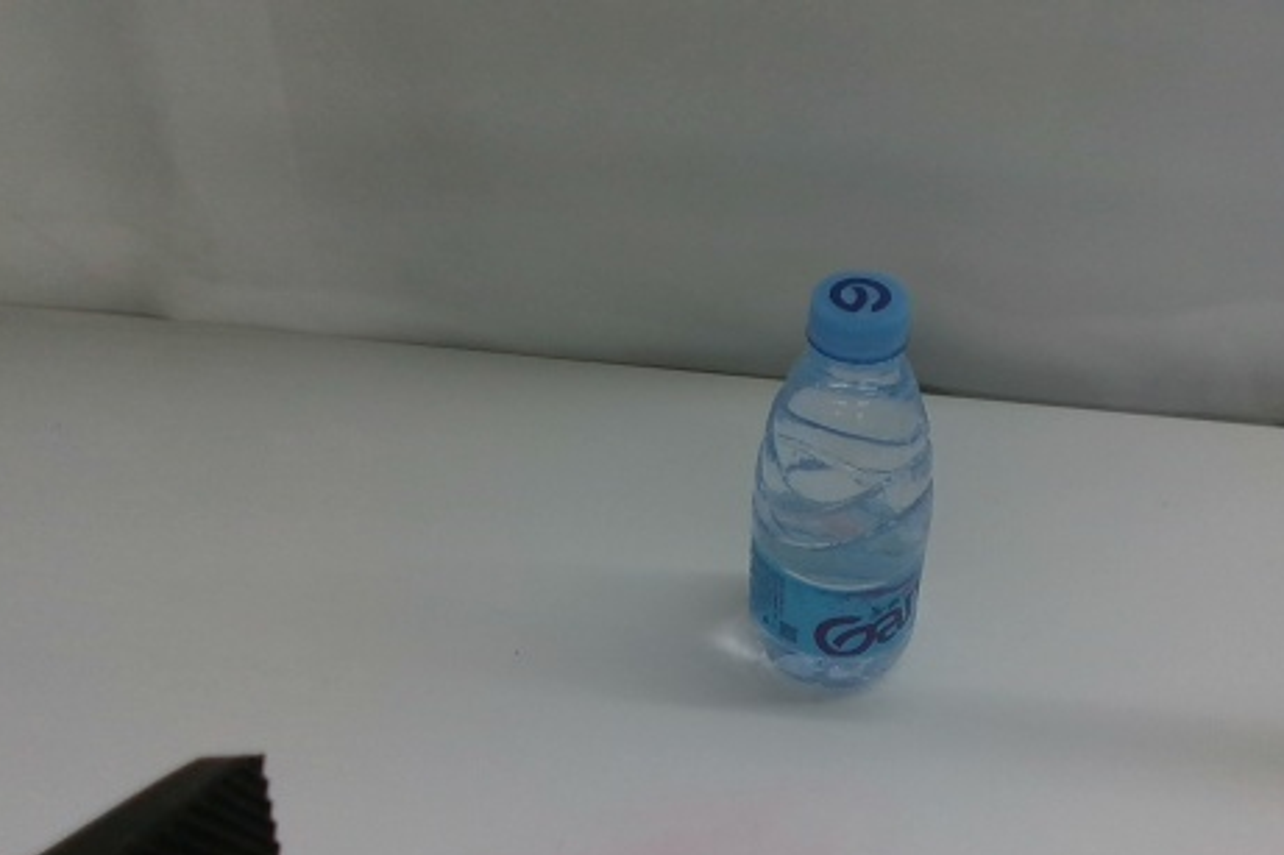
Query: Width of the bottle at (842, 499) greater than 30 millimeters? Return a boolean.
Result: true
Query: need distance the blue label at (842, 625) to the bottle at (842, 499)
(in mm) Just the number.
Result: 55
